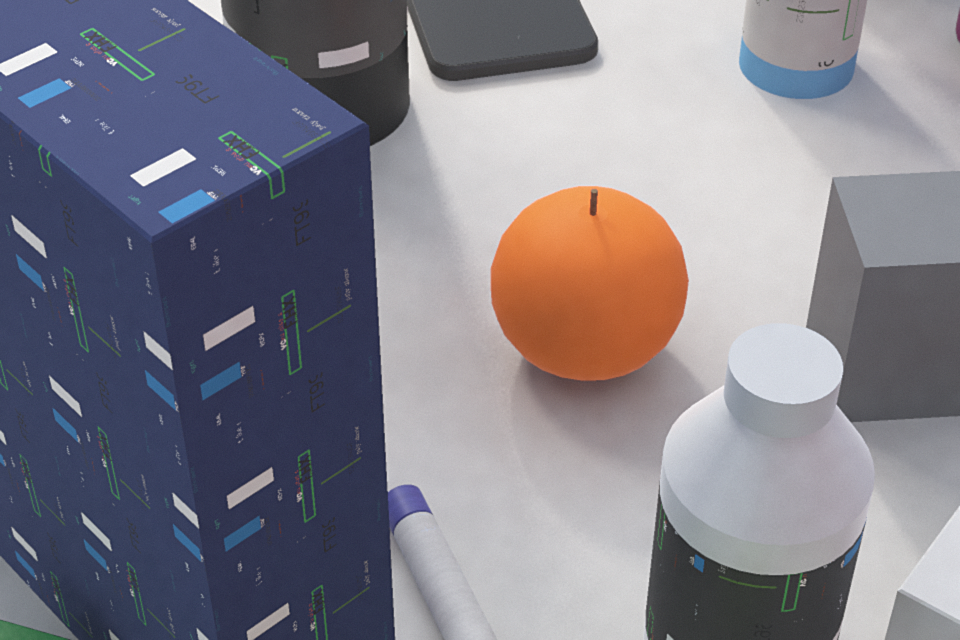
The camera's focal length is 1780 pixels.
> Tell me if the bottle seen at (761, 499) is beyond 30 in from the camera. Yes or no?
No.
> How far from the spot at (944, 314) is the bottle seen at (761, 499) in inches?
6.1 in.
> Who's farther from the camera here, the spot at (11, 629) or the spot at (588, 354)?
The spot at (588, 354).
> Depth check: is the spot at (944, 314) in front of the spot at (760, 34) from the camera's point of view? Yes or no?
Yes.
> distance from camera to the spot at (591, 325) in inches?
23.7 in.
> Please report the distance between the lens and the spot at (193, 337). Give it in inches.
15.1 in.
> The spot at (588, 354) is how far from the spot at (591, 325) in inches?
0.5 in.
